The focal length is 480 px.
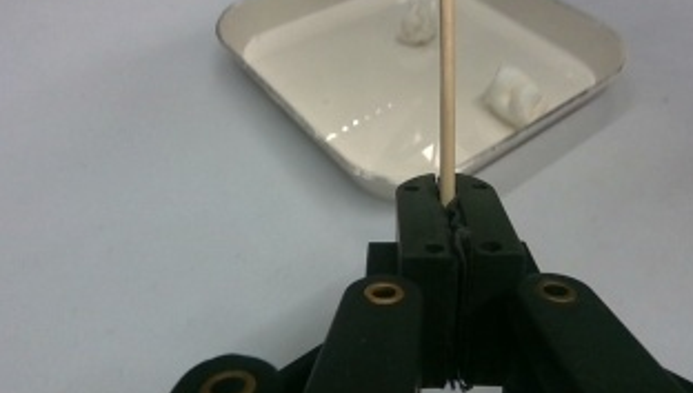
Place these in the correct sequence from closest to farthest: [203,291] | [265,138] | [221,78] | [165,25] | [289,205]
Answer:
1. [203,291]
2. [289,205]
3. [265,138]
4. [221,78]
5. [165,25]

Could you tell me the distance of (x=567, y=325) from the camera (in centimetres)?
6.3

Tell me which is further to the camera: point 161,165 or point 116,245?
point 161,165

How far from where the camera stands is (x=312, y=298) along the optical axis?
0.157m

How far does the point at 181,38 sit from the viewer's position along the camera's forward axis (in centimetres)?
25.7

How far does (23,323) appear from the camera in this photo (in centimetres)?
15.9

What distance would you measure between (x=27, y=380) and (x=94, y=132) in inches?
4.18

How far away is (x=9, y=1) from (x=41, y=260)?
19.5cm

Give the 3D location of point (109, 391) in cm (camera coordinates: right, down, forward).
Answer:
(-6.7, 5.6, 14.3)

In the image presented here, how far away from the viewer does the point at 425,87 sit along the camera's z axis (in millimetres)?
221

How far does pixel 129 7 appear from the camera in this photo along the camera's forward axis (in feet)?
0.916

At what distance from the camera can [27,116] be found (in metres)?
0.223

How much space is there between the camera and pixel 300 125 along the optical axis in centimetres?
19.2

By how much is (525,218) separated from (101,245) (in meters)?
0.151

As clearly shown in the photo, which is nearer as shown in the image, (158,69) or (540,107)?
(540,107)

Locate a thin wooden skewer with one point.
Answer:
(443, 56)

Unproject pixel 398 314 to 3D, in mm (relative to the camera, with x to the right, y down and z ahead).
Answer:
(7, 17, 67)

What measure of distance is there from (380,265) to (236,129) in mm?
142
